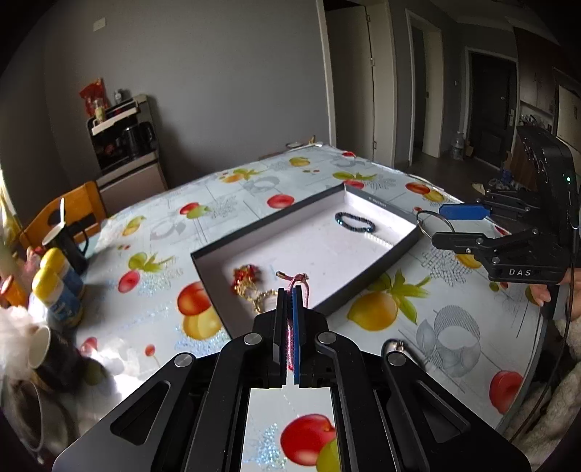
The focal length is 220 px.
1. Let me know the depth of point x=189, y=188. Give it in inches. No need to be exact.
23 in.
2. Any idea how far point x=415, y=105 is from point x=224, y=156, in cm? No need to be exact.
267 cm.
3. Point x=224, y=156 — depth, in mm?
1384 mm.
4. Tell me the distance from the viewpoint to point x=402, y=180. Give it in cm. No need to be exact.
48 cm.
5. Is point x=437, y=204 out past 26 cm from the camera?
Yes.
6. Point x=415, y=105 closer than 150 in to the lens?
Yes.
